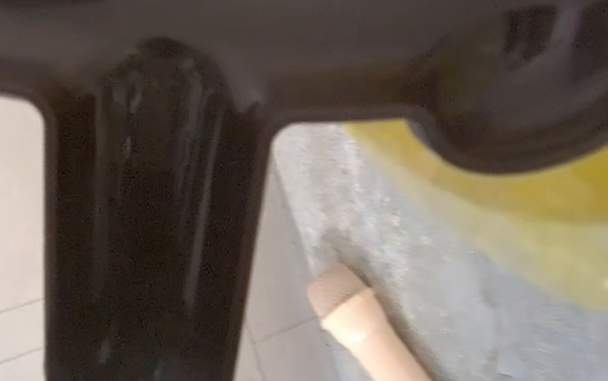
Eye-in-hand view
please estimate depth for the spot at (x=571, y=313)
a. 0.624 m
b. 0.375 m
b. 0.375 m
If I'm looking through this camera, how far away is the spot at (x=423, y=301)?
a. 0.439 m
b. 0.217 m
a. 0.439 m
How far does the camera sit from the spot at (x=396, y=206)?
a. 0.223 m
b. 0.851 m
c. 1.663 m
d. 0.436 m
d. 0.436 m
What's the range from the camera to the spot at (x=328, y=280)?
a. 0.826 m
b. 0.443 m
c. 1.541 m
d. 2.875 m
b. 0.443 m
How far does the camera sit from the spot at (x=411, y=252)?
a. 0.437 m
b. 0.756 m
a. 0.437 m
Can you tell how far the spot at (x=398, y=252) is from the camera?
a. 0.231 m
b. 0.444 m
b. 0.444 m
